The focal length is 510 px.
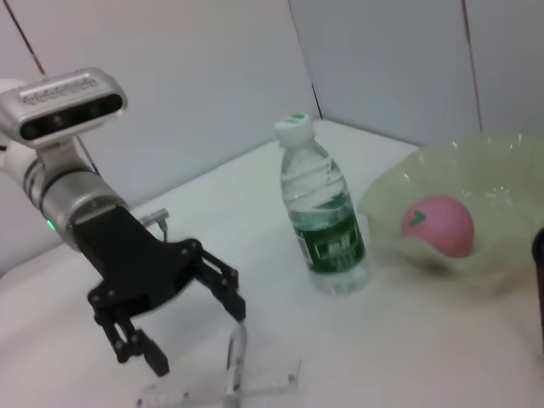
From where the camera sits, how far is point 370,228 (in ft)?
1.636

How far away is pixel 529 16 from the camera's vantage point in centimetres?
48.3

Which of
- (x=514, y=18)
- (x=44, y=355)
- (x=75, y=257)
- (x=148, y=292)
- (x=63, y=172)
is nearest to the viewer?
(x=148, y=292)

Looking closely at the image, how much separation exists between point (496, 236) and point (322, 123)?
491mm

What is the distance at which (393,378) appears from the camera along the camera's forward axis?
0.397 m

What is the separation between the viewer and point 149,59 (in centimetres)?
80.9

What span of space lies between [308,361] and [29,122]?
28.5cm

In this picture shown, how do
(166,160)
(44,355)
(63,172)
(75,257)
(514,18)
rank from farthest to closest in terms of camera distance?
(166,160) → (75,257) → (44,355) → (514,18) → (63,172)

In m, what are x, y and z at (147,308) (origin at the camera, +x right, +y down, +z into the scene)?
(-0.097, 0.078, 0.386)

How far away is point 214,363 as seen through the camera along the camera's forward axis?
47.5cm

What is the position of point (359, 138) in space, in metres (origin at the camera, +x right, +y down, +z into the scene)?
(0.130, -0.106, 0.825)

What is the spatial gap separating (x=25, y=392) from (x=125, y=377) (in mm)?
117

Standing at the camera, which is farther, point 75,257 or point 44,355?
point 75,257

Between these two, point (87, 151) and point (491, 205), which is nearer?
point (491, 205)

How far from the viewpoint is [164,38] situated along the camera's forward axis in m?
0.810

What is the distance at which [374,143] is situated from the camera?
31.20 inches

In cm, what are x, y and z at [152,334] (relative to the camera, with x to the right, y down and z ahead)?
(-13.1, 13.6, 54.3)

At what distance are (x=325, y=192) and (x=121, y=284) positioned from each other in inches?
7.29

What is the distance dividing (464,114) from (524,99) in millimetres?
94

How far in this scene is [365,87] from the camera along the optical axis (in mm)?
786

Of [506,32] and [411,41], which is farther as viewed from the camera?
[411,41]

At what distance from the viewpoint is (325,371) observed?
1.393ft

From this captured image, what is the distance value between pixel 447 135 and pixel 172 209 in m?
0.422
